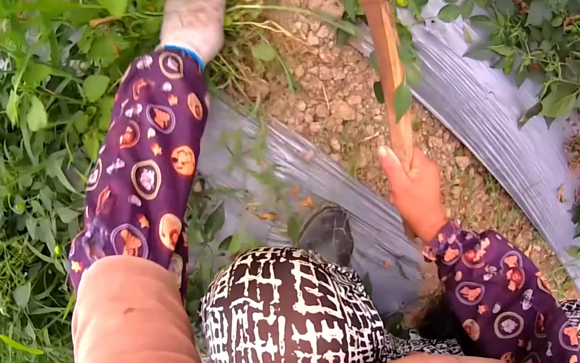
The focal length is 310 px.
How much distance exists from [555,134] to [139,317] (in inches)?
26.45

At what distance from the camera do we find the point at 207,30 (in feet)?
1.247

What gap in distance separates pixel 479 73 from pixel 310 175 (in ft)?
1.124

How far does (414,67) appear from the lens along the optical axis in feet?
1.083

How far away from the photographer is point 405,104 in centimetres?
33.8

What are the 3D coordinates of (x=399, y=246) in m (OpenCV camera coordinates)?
(0.221, 0.134, 0.593)

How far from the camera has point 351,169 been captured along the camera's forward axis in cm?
54.2

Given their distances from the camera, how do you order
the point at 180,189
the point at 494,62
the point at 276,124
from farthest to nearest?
1. the point at 276,124
2. the point at 494,62
3. the point at 180,189

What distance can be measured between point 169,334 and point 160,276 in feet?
0.162

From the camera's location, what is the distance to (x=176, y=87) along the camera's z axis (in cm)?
31.1

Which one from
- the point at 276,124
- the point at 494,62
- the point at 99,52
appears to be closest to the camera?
the point at 99,52

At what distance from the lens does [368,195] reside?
567mm

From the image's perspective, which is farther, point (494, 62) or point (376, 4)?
point (494, 62)

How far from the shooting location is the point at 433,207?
0.364 metres

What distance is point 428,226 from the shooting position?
1.202ft

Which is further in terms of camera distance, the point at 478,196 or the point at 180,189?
the point at 478,196

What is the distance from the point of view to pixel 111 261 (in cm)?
20.0

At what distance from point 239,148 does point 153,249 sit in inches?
11.98

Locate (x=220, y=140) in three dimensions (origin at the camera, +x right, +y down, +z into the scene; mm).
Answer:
(-118, -69, 512)

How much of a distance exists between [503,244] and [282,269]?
0.961 ft

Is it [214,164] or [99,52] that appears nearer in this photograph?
[99,52]

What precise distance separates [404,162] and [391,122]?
0.181 feet

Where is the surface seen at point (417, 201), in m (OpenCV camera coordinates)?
(0.159, 0.026, 0.363)
